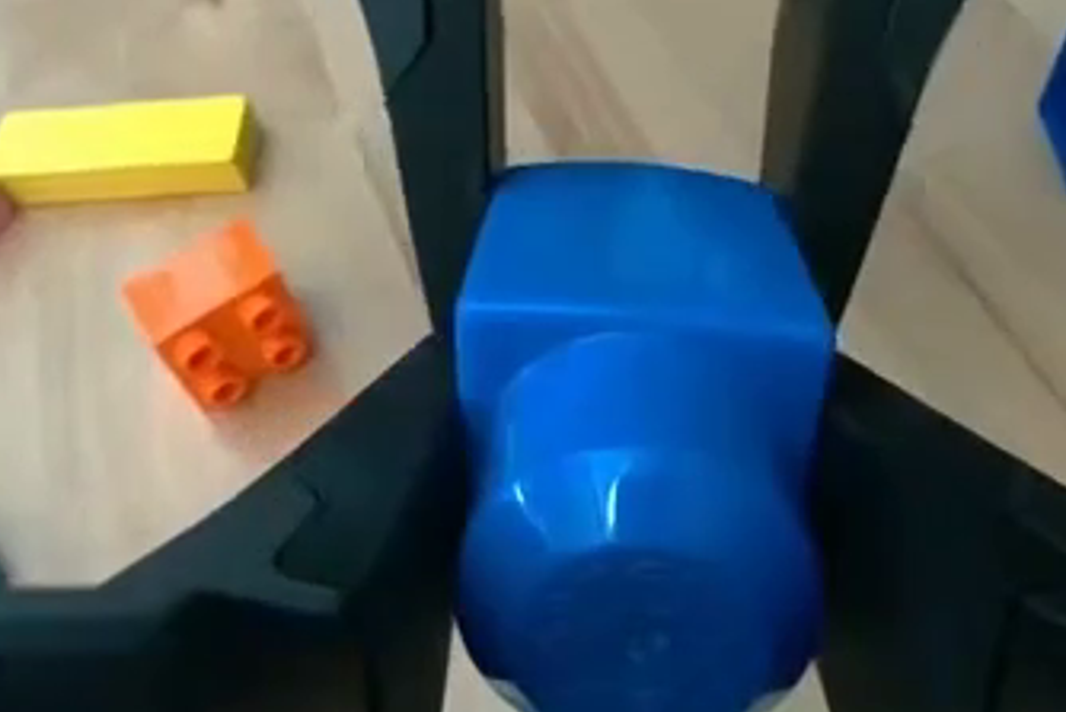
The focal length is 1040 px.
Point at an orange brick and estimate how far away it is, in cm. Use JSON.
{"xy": [218, 317], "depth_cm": 22.7}
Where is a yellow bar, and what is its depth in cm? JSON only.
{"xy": [122, 142], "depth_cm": 28.1}
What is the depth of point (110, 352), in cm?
25.6
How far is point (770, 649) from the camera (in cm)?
7.2
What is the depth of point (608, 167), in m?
0.113
